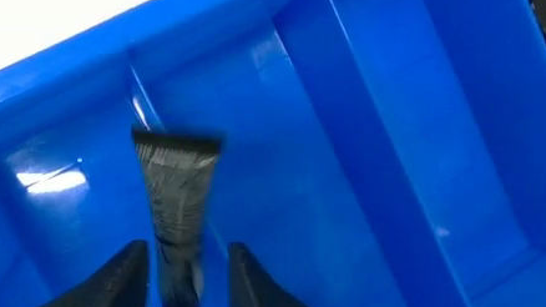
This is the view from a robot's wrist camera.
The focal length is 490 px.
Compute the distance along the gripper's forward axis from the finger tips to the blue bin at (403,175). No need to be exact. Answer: approx. 6 centimetres
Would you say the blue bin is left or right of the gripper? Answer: right
